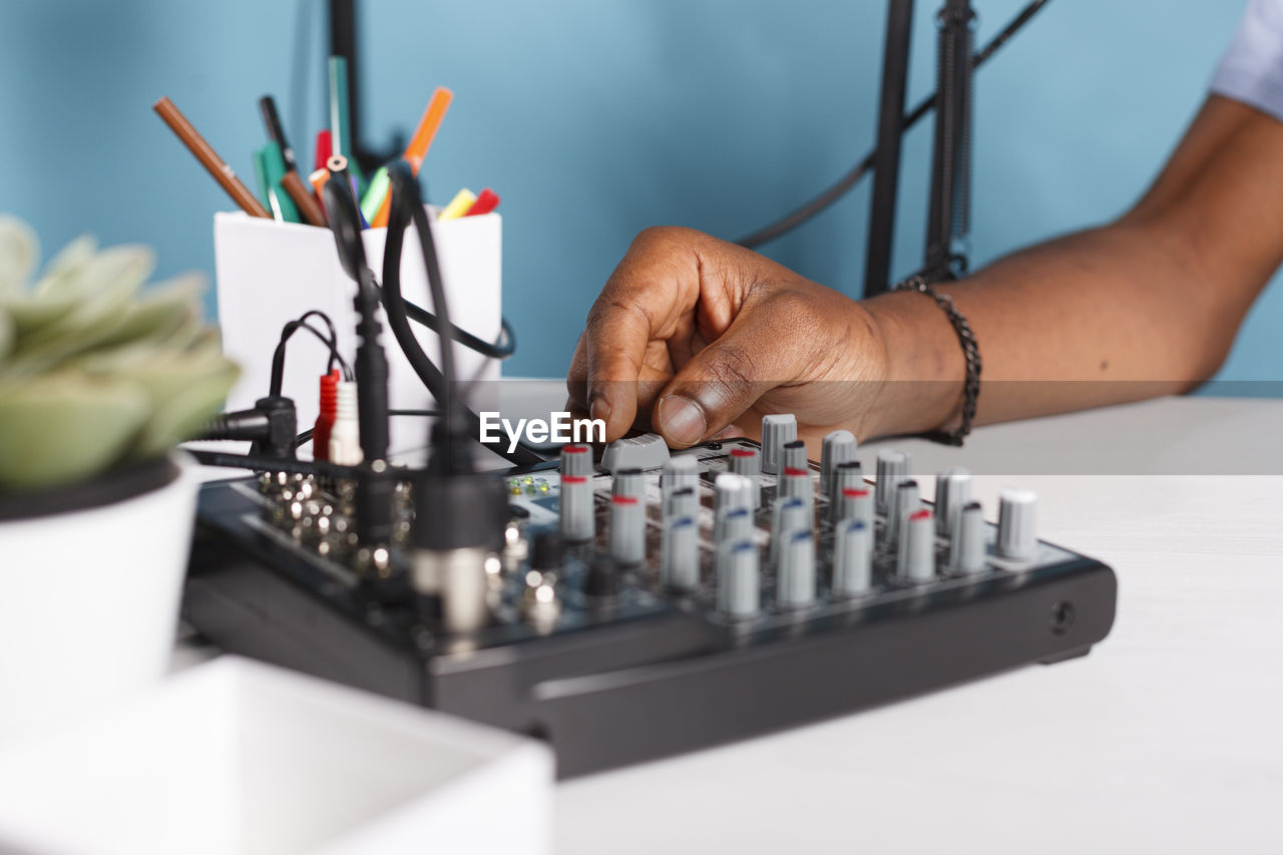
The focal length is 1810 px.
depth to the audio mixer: 43.6 centimetres
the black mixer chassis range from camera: 41.7 centimetres
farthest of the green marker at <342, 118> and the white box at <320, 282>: The green marker
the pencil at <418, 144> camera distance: 74.9 centimetres
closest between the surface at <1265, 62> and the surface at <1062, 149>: The surface at <1265, 62>
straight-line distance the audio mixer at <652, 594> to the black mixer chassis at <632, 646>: 2.2 centimetres
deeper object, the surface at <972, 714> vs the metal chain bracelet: The metal chain bracelet
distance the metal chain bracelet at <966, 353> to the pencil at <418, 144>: 24.0 centimetres
